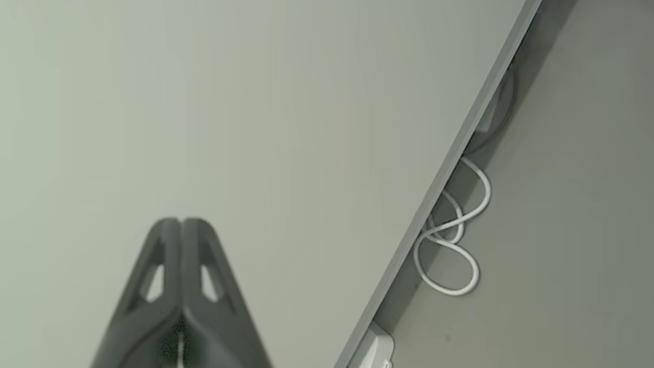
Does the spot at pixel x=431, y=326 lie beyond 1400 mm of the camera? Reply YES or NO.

NO

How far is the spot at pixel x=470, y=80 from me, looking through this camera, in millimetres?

Looks like 765 mm.

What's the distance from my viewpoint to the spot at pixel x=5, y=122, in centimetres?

I'd estimate 60.6 cm.

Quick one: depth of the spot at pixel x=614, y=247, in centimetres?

About 64.3 cm.

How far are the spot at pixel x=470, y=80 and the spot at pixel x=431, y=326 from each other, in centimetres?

My estimate is 37.8 cm.

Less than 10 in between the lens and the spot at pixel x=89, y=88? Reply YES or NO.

NO

